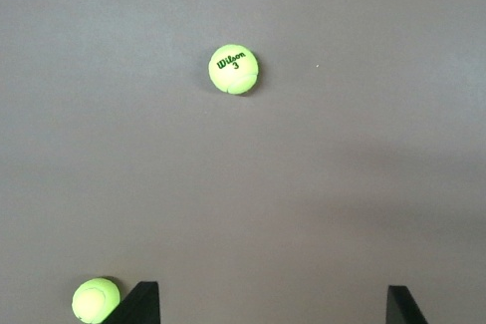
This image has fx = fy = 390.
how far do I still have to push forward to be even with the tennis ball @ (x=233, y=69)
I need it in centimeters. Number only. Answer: 37.0
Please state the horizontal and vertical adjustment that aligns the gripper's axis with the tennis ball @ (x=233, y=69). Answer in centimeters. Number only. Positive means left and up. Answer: 7.7, 15.4
